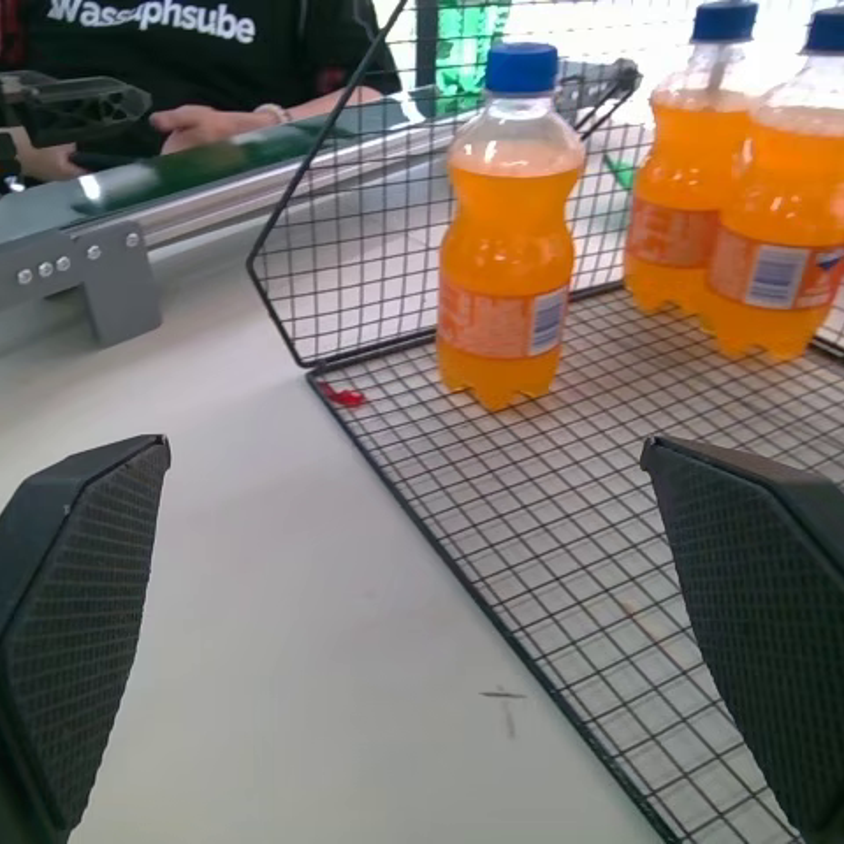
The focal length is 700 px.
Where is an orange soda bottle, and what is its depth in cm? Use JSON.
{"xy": [681, 189], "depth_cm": 36.2}
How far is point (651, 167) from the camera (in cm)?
37.7
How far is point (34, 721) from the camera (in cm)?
6.0
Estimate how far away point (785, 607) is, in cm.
6.9
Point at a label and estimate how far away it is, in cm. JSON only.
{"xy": [756, 273], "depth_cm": 33.2}
